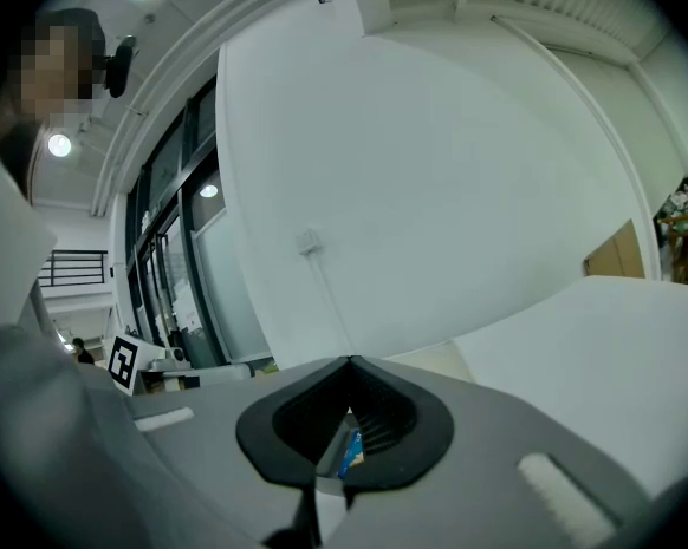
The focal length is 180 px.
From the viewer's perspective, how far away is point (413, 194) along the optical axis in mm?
597

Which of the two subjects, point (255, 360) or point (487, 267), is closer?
point (487, 267)

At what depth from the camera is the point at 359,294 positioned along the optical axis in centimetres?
66.8

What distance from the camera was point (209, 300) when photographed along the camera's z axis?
55.28 inches

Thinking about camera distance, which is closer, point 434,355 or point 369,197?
point 434,355

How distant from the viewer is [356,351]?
26.62 inches

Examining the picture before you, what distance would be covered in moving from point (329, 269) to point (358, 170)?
41.5 centimetres

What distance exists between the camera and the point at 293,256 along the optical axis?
2.430 feet

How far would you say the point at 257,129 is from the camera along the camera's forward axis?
78.5 centimetres

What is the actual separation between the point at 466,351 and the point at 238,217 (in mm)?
1083

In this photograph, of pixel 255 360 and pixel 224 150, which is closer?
pixel 224 150

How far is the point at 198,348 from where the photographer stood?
147.2 centimetres

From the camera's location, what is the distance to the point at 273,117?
2.470 ft

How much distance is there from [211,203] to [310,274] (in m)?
1.501

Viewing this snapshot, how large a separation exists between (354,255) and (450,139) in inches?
24.32

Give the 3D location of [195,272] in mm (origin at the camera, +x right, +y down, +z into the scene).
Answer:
(-1354, -15, 1372)

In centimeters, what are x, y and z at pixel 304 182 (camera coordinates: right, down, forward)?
(-17.3, -39.8, 71.3)

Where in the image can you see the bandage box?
(352,453)
